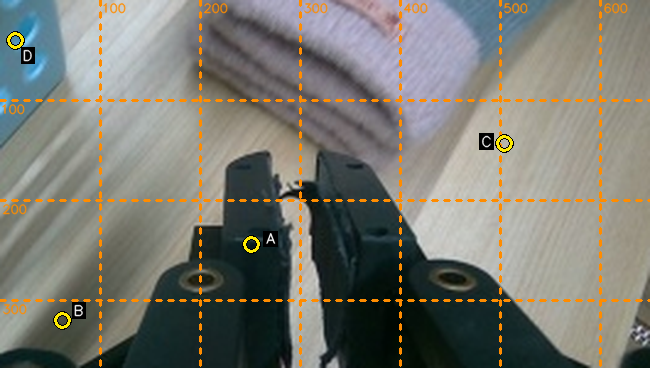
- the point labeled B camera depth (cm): 13.6
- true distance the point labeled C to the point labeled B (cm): 16.1
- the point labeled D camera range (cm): 12.2
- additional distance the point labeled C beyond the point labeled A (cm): 12.2
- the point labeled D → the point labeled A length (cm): 8.6
